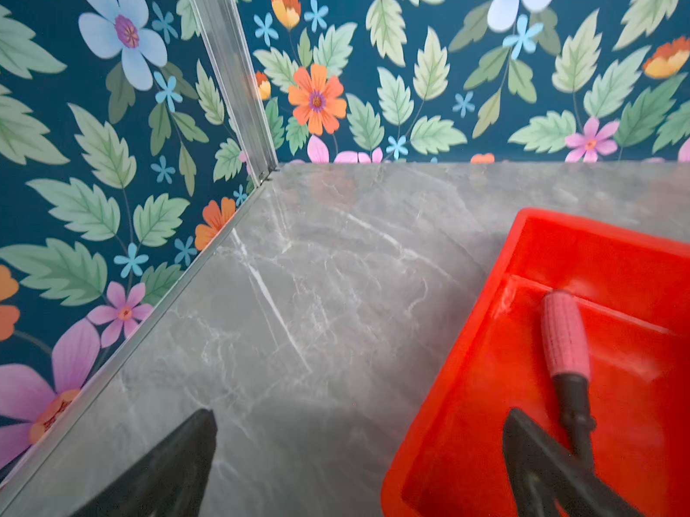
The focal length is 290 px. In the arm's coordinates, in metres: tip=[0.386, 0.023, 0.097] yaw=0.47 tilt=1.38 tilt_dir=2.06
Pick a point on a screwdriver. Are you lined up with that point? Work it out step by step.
Screwdriver: at (565, 335)
Spot straight below the gripper: (378, 506)
Gap right in the picture ≈ 0.118 m
Gap up in the picture ≈ 0.068 m
Picture right, in the arm's axes = (cos(yaw), sin(yaw)) = (cos(0.47), sin(0.47)) = (0.892, 0.453)
Picture up, in the arm's axes = (-sin(yaw), cos(yaw)) = (-0.453, 0.892)
Move = gap right × picture right + gap up × picture up = 0.118 × (0.892, 0.453) + 0.068 × (-0.453, 0.892) = (0.074, 0.114) m
Target = tip + move = (0.386, 0.023) + (0.074, 0.114) = (0.460, 0.137) m
Length of the move = √(0.074² + 0.114²) = 0.136 m
Lined up (within 0.02 m)? 0.136 ≥ 0.02, so no
